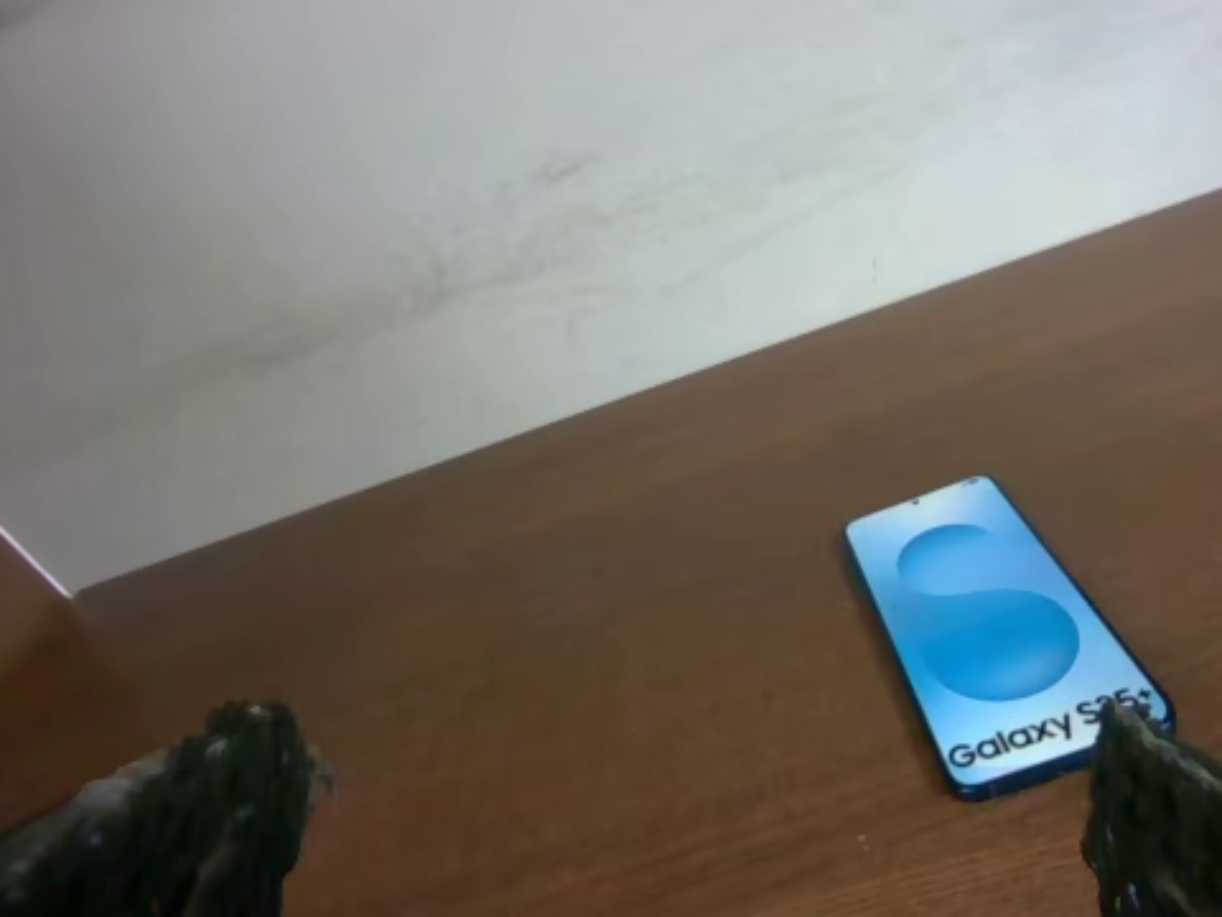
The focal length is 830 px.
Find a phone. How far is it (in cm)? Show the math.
Location: (1014, 658)
Opposite edges: (905, 670), (1083, 594)
Span in the image = √((1083 - 905)² + (670 - 594)²) = 194 px
True span ≈ 7.4 cm
Depth = focal length · true span / span in the image = 830 · 7.4 / 194 = 31.7 cm
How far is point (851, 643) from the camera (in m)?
0.342
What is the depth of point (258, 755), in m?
0.085
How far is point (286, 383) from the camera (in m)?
0.614
